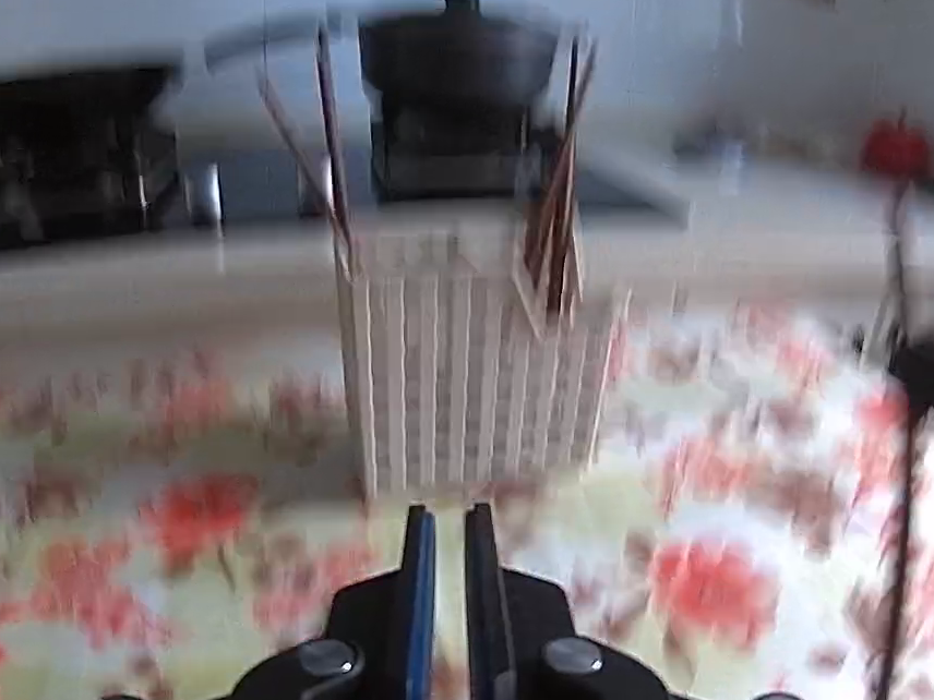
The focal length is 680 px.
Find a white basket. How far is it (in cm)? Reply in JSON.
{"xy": [462, 394], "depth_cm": 36.2}
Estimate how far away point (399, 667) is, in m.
0.079
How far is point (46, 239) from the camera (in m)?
0.541
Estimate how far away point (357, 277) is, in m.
0.316
